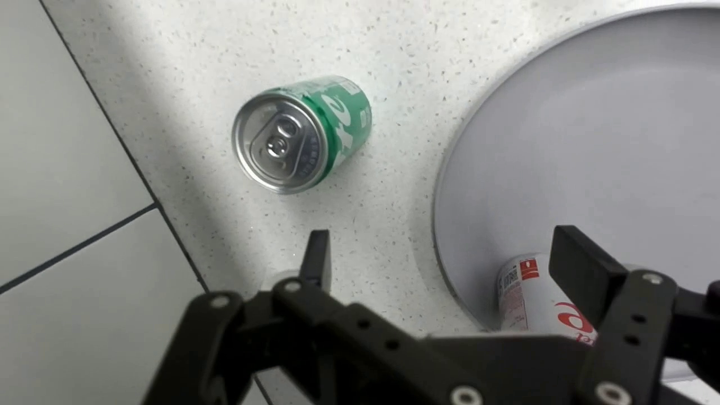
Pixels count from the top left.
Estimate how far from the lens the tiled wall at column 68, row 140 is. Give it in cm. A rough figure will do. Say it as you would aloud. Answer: thirty-two centimetres
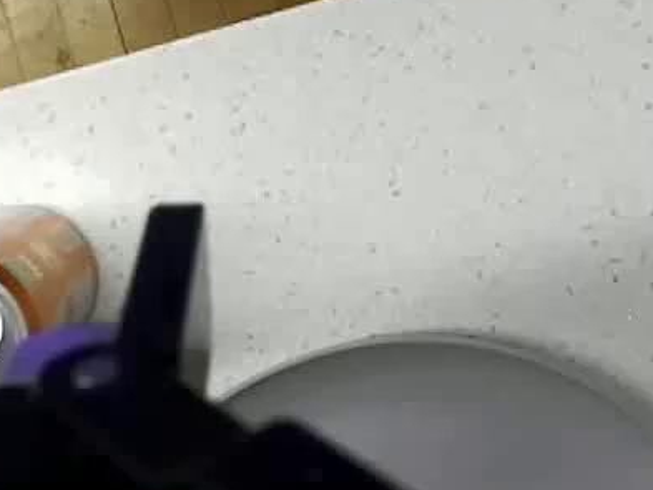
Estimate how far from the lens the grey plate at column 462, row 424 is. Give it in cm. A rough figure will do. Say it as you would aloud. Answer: forty-eight centimetres
